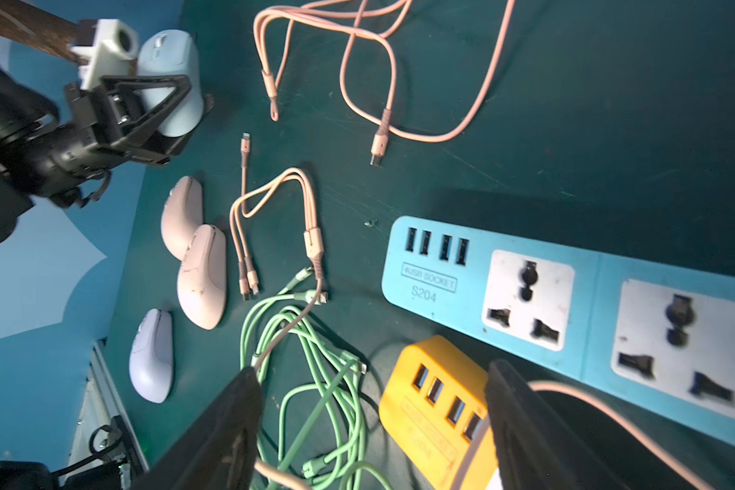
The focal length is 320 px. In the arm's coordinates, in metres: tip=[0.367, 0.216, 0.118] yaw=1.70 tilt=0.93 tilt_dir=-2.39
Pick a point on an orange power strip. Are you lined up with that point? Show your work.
Orange power strip: pixel (436, 402)
Spot straight below the gripper: (486, 345)
Error right in the image ≈ -0.018 m
Error up in the image ≈ -0.023 m
Image right, in the arm's axes = (cos(yaw), sin(yaw)) = (cos(1.70), sin(1.70)) = (-0.129, 0.992)
Image up, in the arm's axes = (-sin(yaw), cos(yaw)) = (-0.992, -0.129)
Move = error right × image right + error up × image up = -0.018 × (-0.129, 0.992) + (-0.023) × (-0.992, -0.129) = (0.025, -0.015) m
Goal = tip + move = (0.367, 0.216) + (0.025, -0.015) = (0.392, 0.201) m
Distance to move = √(0.025² + (-0.015)²) = 0.029 m
Lined up (within 0.02 m)? 0.029 ≥ 0.02, so no
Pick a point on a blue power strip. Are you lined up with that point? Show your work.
Blue power strip: pixel (597, 315)
Spot straight below the gripper: (486, 345)
Error right in the image ≈ 0.055 m
Error up in the image ≈ 0.019 m
Image right, in the arm's axes = (cos(yaw), sin(yaw)) = (cos(1.70), sin(1.70)) = (-0.129, 0.992)
Image up, in the arm's axes = (-sin(yaw), cos(yaw)) = (-0.992, -0.129)
Move = error right × image right + error up × image up = 0.055 × (-0.129, 0.992) + 0.019 × (-0.992, -0.129) = (-0.026, 0.052) m
Goal = tip + move = (0.367, 0.216) + (-0.026, 0.052) = (0.341, 0.268) m
Distance to move = √((-0.026)² + 0.052²) = 0.058 m
Lined up (within 0.02 m)? 0.058 ≥ 0.02, so no
